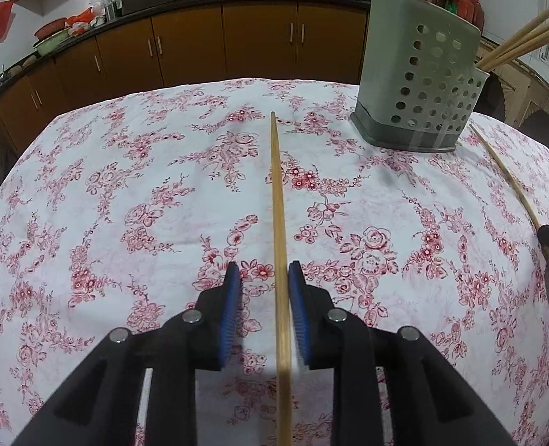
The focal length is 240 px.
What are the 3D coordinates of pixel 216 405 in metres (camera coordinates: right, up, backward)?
(-0.026, -0.087, -0.089)

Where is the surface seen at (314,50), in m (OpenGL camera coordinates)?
(0.224, 0.917, -1.053)

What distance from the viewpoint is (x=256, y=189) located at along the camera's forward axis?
169 mm

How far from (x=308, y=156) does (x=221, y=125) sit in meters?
0.093

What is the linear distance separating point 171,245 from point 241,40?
127.9cm

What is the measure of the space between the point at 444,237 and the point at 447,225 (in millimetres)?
14

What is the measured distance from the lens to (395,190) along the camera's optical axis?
17.4cm

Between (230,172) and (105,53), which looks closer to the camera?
(230,172)

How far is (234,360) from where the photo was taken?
10.4 cm

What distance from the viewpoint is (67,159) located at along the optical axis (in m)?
0.194

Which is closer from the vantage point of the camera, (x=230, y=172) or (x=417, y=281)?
(x=417, y=281)

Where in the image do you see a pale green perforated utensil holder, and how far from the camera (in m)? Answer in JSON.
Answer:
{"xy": [419, 84], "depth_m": 0.152}

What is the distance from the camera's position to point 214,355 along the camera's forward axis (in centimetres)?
6.4

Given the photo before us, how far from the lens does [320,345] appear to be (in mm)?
69

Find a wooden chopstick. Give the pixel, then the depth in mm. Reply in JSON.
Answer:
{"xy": [279, 230], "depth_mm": 149}

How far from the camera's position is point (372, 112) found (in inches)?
7.63

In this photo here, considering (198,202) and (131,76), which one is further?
(131,76)

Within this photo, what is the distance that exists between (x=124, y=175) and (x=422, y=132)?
277 mm

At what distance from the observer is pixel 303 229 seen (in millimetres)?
151
